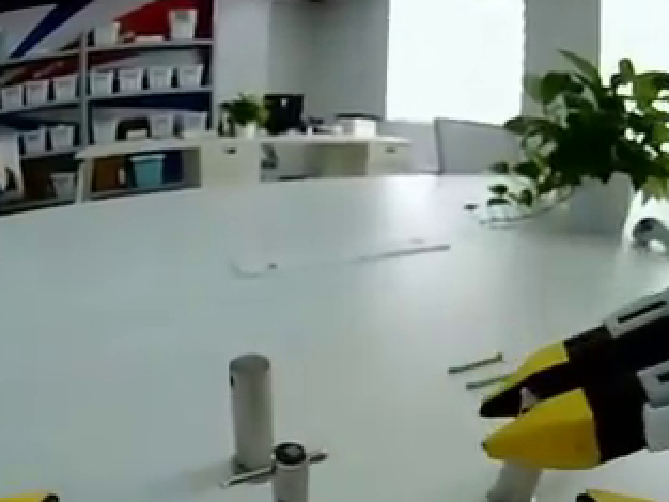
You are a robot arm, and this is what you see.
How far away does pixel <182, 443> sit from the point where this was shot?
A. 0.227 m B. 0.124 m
A.
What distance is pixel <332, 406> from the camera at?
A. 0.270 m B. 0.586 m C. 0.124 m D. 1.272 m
A.
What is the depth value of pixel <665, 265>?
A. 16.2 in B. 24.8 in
B.
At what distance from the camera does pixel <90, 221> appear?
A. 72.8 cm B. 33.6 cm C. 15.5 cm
A.
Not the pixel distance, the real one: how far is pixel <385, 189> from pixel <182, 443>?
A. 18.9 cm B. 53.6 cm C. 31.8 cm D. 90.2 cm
D.
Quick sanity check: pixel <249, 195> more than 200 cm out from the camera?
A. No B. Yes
A.
